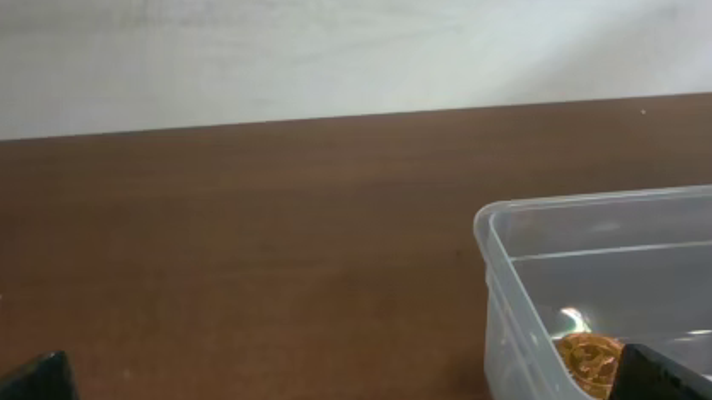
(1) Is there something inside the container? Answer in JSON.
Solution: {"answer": "yes"}
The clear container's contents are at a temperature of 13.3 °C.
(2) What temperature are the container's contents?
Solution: 13.3 °C
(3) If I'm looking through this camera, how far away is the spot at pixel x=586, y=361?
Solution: The camera is 24.2 cm from the spot at pixel x=586, y=361.
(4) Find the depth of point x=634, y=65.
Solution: Somewhere near 62.7 cm.
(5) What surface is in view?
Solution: It is a plain brown surface that looks like a wooden tabletop.
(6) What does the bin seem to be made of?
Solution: It seems to be made of clear plastic.
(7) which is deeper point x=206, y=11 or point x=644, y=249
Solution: That would be point x=206, y=11.
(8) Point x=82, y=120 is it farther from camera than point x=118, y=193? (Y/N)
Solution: Y
